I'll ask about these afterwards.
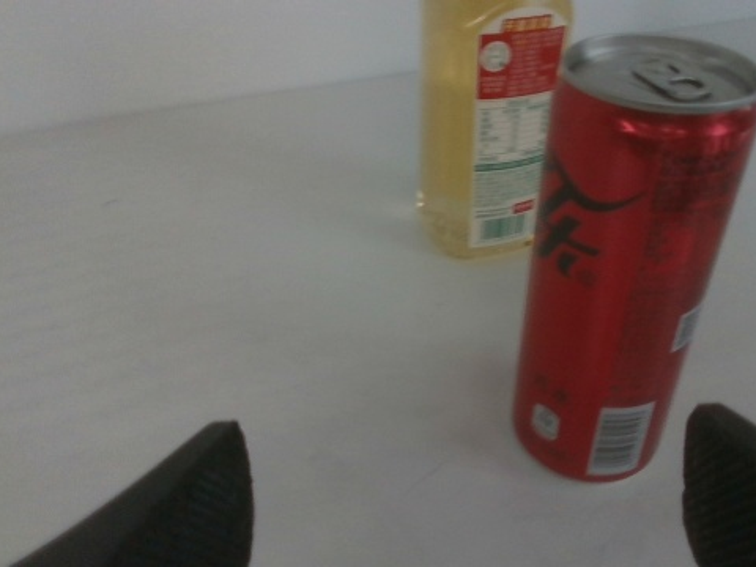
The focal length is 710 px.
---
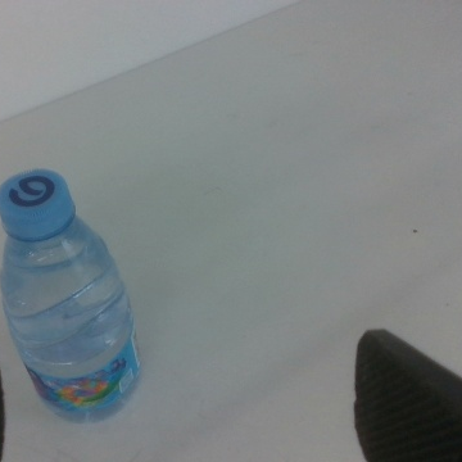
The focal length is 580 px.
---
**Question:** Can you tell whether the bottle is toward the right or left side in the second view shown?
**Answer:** Left.

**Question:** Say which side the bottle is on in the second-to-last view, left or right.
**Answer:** Right.

